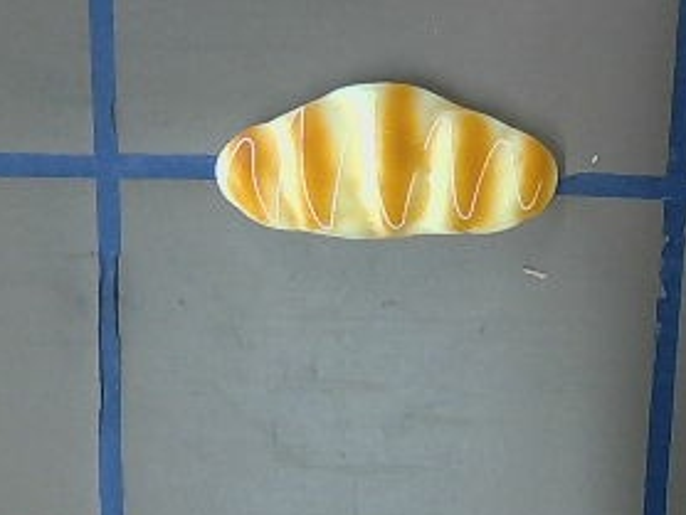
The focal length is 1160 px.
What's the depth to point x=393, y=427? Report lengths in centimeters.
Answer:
Approximately 50.0 cm
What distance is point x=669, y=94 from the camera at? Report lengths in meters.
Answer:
Approximately 0.458 m
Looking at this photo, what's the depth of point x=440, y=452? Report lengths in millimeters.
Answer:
Approximately 498 mm
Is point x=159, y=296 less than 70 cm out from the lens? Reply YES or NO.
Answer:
YES
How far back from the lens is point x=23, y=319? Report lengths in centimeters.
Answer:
Approximately 52.3 cm
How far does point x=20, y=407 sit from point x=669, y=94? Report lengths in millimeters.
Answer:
Approximately 310 mm
